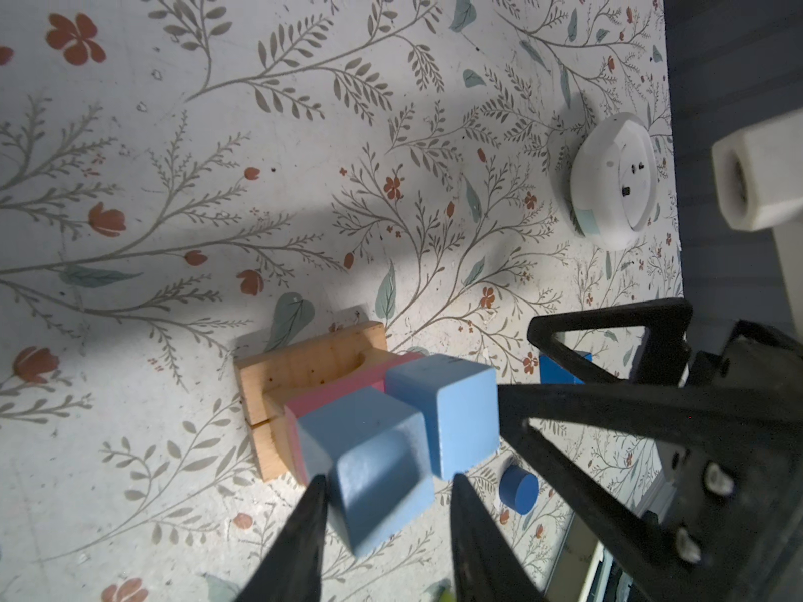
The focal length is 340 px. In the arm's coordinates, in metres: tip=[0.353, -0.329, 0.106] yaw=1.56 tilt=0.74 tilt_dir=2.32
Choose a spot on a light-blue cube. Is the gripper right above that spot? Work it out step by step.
Light-blue cube: pixel (363, 437)
Spot straight below the gripper: (385, 496)
Gap right in the image ≈ -0.006 m
Gap up in the image ≈ 0.017 m
Image right, in the arm's axes = (cos(yaw), sin(yaw)) = (cos(1.56), sin(1.56)) = (0.011, 1.000)
Image up, in the arm's axes = (-sin(yaw), cos(yaw)) = (-1.000, 0.011)
Move = gap right × image right + gap up × image up = -0.006 × (0.011, 1.000) + 0.017 × (-1.000, 0.011) = (-0.017, -0.006) m
Target = tip + move = (0.353, -0.329) + (-0.017, -0.006) = (0.336, -0.335) m
Distance to move = √((-0.017)² + (-0.006)²) = 0.018 m
Lined up (within 0.02 m)? 0.018 < 0.02, so yes
